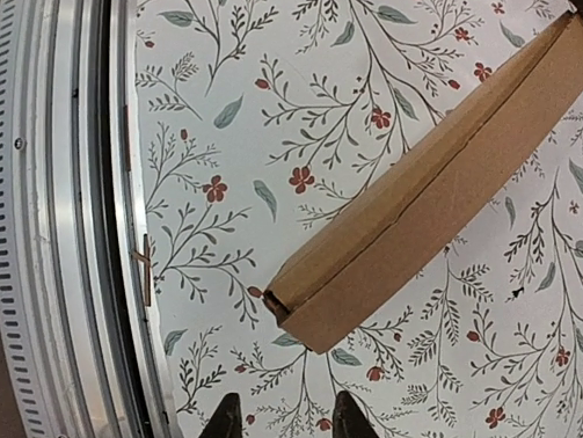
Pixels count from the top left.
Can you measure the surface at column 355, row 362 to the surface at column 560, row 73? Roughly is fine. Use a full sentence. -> The segment joining the surface at column 355, row 362 and the surface at column 560, row 73 has a length of 23cm.
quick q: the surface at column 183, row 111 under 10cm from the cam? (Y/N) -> N
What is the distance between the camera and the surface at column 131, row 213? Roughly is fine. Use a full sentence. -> The surface at column 131, row 213 sits 31cm from the camera.
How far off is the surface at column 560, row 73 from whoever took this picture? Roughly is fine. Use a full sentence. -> The camera sees the surface at column 560, row 73 at a depth of 14cm.
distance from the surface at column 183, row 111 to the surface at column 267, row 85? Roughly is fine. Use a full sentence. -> Measured point to point, the surface at column 183, row 111 and the surface at column 267, row 85 are 7cm apart.
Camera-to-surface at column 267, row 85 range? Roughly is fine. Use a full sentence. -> The picture puts the surface at column 267, row 85 at a depth of 28cm.
